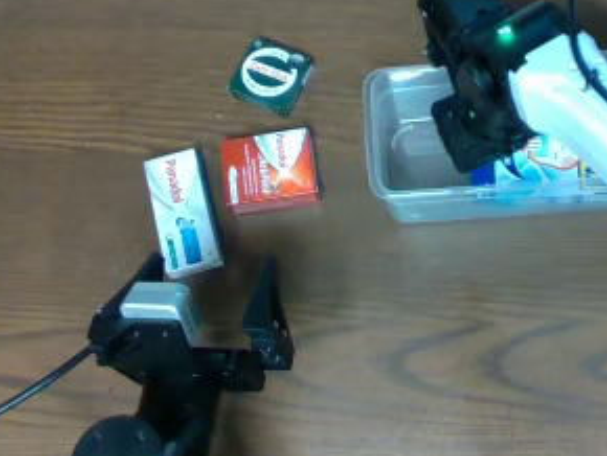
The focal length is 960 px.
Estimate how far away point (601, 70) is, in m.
0.638
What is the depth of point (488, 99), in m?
0.706
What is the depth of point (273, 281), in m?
0.737
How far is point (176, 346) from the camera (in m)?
0.694
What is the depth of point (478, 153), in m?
0.854
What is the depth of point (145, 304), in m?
0.761
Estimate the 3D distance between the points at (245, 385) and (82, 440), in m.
0.148
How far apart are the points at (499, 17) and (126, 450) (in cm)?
41.5
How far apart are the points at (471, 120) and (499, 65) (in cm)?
16.2
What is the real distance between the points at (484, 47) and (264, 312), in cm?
25.1
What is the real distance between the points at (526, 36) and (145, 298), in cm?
36.3
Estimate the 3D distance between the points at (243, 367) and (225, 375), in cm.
2.3
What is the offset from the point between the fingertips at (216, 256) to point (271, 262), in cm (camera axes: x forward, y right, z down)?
-1.9, 4.7, 0.4
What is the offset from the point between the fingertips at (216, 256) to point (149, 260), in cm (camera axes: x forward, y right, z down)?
-1.0, -5.0, 0.3
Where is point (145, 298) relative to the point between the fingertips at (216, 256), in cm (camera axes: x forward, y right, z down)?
0.2, -5.7, 3.3
